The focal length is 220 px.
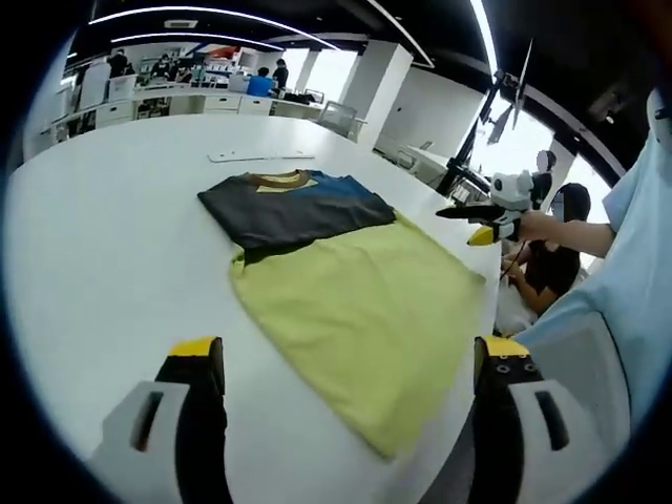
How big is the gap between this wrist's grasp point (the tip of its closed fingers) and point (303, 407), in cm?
7.4

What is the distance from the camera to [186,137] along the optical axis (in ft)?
1.400

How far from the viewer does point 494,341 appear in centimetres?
8.8

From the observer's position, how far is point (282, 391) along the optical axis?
134mm

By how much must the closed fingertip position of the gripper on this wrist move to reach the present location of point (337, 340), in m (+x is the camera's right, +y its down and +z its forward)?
(-0.006, 0.034, 0.062)

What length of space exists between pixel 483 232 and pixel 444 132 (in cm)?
490.1

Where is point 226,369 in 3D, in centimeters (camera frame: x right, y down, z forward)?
(-9.0, 9.1, 12.8)

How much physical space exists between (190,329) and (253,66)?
5889 mm

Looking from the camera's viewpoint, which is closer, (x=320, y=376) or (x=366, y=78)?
(x=320, y=376)

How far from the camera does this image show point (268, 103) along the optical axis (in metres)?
1.968

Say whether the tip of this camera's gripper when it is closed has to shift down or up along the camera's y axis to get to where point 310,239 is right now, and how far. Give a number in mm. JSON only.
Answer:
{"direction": "up", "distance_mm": 59}

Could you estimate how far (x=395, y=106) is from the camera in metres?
4.444

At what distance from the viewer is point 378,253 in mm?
316

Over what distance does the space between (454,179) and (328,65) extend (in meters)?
5.671

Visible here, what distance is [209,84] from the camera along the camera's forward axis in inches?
129.71

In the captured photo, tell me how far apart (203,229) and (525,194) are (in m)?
0.510

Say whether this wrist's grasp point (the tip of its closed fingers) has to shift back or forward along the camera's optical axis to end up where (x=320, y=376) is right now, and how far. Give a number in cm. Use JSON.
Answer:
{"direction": "forward", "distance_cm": 3.0}

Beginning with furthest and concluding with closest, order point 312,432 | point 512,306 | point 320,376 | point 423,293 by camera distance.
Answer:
point 512,306
point 423,293
point 320,376
point 312,432

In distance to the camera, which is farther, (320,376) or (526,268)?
(526,268)

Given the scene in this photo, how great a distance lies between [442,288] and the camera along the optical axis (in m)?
0.310

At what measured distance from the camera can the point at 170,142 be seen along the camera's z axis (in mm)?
375

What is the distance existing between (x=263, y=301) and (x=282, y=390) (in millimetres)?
82

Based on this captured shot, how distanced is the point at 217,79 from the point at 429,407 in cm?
596.5

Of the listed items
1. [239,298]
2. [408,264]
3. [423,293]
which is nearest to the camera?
[239,298]

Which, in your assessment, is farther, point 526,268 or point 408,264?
point 526,268

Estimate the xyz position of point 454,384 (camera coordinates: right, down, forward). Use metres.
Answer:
(0.114, 0.147, 0.182)

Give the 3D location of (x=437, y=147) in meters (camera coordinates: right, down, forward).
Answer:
(2.006, -2.192, 4.267)
